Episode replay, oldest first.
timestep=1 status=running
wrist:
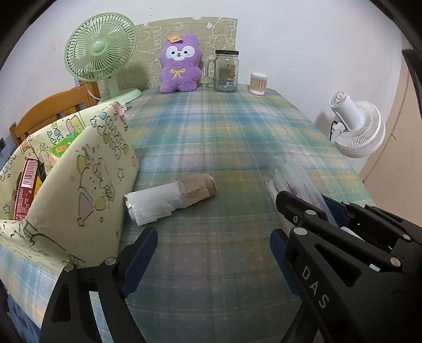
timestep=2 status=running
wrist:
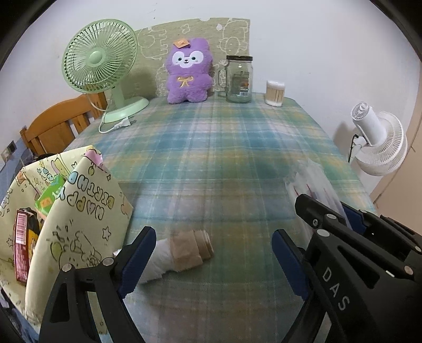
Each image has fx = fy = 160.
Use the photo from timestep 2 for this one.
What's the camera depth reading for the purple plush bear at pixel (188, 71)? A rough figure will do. roughly 36 cm
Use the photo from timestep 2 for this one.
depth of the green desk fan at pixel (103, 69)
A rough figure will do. roughly 25 cm
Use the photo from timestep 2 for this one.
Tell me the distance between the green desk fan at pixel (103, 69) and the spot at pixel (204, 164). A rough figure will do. roughly 36 cm
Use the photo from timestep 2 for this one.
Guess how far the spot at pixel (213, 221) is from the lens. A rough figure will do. roughly 17 cm
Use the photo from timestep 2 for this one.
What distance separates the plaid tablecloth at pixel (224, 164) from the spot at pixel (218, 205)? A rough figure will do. roughly 7 cm
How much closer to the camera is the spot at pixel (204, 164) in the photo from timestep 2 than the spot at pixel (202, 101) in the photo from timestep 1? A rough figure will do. 14 cm
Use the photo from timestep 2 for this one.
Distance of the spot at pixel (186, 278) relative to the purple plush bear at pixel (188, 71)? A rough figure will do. roughly 46 cm
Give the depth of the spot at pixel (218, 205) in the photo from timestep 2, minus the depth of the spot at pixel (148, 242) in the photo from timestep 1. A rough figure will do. 9 cm
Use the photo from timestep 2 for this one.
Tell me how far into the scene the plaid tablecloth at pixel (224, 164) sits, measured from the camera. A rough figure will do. roughly 23 cm
